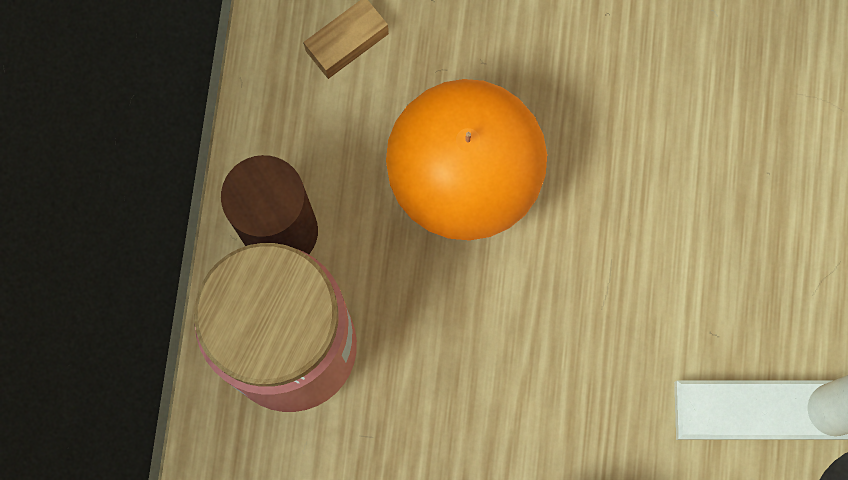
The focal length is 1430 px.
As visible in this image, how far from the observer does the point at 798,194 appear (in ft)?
2.531

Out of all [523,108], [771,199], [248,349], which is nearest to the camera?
[248,349]

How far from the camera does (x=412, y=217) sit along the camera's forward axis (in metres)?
0.731

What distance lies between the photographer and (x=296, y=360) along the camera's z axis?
635 mm

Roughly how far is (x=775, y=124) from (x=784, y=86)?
0.074 ft

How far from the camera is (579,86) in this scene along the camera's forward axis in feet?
2.575

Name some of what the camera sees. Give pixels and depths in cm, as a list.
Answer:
- cylinder [269, 204]: 68.9 cm
- block [346, 37]: 77.6 cm

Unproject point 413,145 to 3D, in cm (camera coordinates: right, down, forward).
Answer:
(-0.5, -4.7, 70.8)

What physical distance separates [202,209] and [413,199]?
0.420 ft

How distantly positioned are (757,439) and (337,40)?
0.306 metres

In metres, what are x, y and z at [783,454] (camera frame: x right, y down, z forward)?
(0.187, 0.111, 0.744)

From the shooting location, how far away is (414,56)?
0.789 metres

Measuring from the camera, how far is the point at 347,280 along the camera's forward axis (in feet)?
2.507

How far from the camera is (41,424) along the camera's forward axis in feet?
3.698

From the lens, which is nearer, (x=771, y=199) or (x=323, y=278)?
(x=323, y=278)

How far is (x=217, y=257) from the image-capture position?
2.517 ft

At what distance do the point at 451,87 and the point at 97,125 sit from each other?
55.3 cm

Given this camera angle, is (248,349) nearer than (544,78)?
Yes
